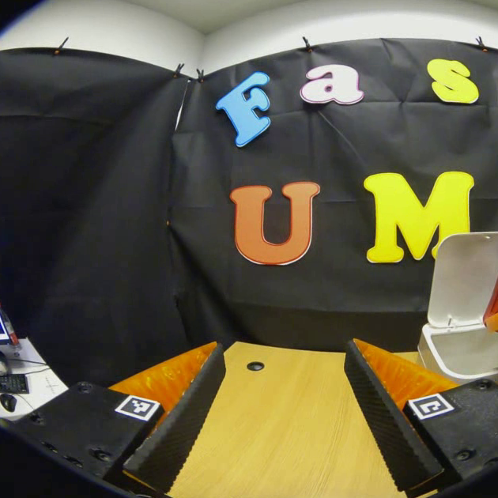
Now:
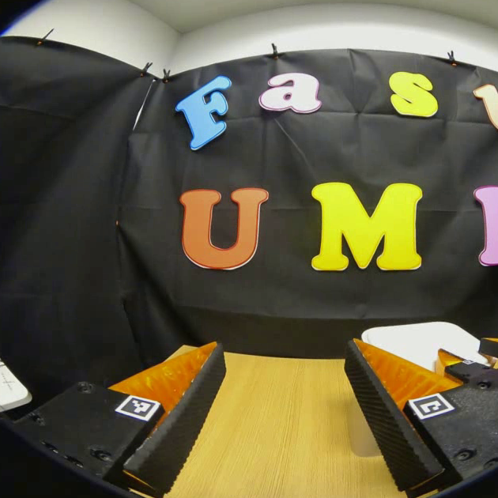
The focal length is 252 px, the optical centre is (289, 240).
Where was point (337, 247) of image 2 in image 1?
[391, 238]
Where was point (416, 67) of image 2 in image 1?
[450, 54]
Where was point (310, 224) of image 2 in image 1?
[364, 216]
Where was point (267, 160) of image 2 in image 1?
[315, 154]
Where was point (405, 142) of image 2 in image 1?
[451, 130]
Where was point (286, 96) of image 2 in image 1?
[327, 88]
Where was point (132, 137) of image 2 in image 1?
[175, 137]
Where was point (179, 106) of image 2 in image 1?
[218, 104]
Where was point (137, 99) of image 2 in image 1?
[176, 100]
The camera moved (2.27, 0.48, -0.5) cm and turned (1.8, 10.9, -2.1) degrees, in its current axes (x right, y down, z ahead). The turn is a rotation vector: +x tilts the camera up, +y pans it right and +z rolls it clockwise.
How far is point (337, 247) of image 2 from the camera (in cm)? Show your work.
Same point in image 1: (391, 238)
Lens distortion: too large to triangulate
Depth ≈ 75.3 cm
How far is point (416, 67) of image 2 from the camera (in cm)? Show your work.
Same point in image 1: (450, 54)
Lens distortion: too large to triangulate
Depth ≈ 68.6 cm
